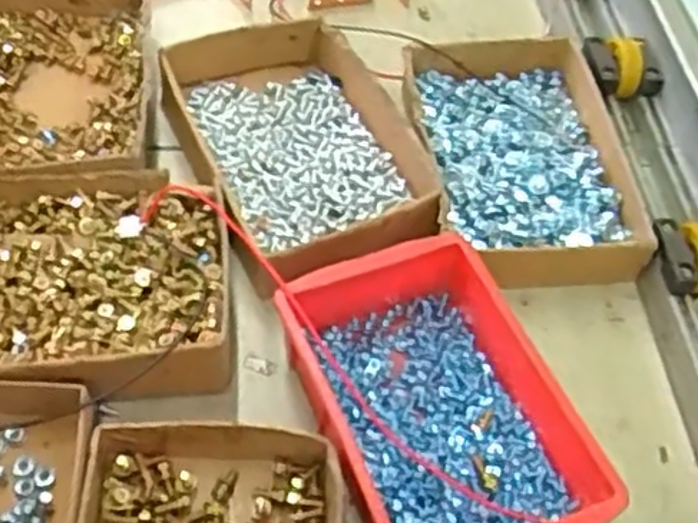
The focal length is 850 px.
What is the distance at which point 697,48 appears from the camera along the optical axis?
66.0cm

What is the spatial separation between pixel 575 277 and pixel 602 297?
2.7cm

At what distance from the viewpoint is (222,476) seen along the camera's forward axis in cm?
49.8

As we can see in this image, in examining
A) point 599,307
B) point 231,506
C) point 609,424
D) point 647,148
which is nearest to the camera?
point 231,506

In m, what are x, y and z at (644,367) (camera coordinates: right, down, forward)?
(0.197, 0.071, 0.577)

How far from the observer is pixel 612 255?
1.908 ft

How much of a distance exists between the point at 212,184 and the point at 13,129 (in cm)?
16.4

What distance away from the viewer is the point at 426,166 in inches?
24.08

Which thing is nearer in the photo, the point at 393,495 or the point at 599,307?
the point at 393,495

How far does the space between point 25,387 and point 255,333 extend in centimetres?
15.3

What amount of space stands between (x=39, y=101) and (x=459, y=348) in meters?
0.38

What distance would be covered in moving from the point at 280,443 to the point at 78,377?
0.12 m

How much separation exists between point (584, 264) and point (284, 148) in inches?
9.37

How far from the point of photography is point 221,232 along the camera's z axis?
569mm

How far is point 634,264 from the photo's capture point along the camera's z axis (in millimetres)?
591

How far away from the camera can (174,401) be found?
1.772 ft

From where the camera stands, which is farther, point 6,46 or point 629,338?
point 6,46

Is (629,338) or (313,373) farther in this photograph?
(629,338)

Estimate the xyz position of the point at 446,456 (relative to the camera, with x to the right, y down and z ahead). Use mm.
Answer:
(57, 115, 507)

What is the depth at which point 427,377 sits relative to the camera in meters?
0.55

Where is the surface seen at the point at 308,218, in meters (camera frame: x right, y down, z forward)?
(-0.029, -0.031, 0.613)

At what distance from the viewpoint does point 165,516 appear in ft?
1.57

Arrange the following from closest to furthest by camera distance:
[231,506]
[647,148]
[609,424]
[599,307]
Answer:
1. [231,506]
2. [609,424]
3. [599,307]
4. [647,148]
